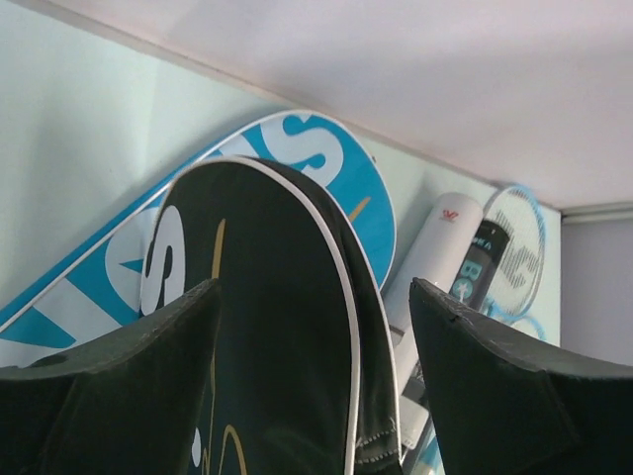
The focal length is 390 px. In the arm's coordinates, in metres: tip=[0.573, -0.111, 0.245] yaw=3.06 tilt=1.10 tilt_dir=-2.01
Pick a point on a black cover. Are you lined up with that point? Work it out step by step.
Black cover: pixel (302, 311)
Going straight down, the gripper lands at: (315, 286)
Error right in the picture ≈ 0.000 m
Error up in the picture ≈ -0.010 m
Picture right, in the arm's axes = (cos(yaw), sin(yaw)) = (cos(3.06), sin(3.06)) = (-0.997, 0.082)
Picture up, in the arm's axes = (-sin(yaw), cos(yaw)) = (-0.082, -0.997)
Move = error right · picture right + error up · picture up = 0.000 · (-0.997, 0.082) + (-0.010) · (-0.082, -0.997) = (0.001, 0.010) m
Target = tip + move = (0.573, -0.111) + (0.001, 0.010) = (0.574, -0.101) m
Distance to move = √(0.001² + 0.010²) = 0.010 m
Lined up (within 0.02 m)? 0.010 < 0.02, so yes
